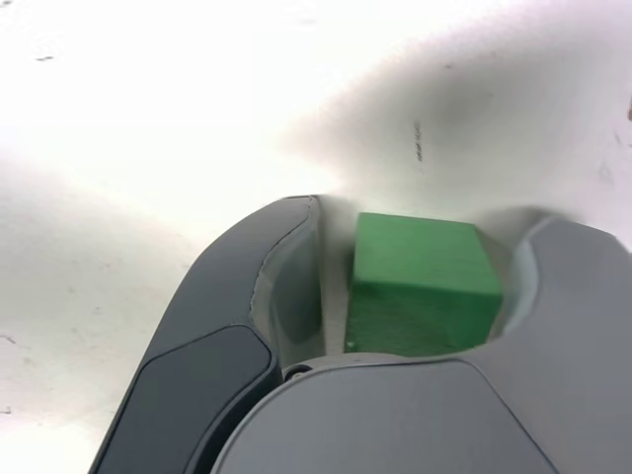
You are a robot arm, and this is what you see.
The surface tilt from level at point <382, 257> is 86 deg.
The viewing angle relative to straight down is 32 deg.
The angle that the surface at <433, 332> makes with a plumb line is 84 deg.
